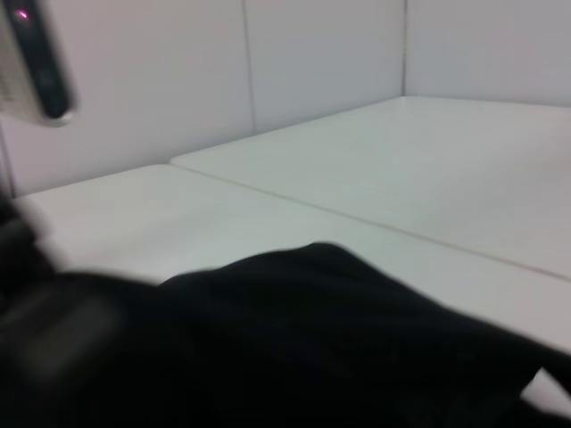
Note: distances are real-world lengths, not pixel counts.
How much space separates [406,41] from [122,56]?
1.977ft

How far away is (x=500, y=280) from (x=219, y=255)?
0.226 metres

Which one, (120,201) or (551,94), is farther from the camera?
(551,94)

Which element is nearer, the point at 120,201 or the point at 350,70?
the point at 120,201

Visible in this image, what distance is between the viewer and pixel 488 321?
1.121ft

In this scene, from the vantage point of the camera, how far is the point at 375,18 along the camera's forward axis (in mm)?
1047

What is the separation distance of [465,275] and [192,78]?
0.562 m

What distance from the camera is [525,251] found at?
429 mm

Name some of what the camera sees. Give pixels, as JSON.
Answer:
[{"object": "shirt", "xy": [312, 339]}]

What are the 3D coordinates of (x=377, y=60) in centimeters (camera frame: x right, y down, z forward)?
(17.3, -31.1, 108.8)

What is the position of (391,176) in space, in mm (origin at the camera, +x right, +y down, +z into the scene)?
(120, -46, 650)

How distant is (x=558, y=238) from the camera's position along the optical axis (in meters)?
0.448

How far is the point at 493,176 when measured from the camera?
0.615 m

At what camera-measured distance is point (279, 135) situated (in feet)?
3.025

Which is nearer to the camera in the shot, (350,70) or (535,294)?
(535,294)

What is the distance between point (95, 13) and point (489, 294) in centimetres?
59.9

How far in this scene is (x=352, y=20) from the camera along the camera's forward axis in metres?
1.012

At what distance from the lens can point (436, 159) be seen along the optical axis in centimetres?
70.8
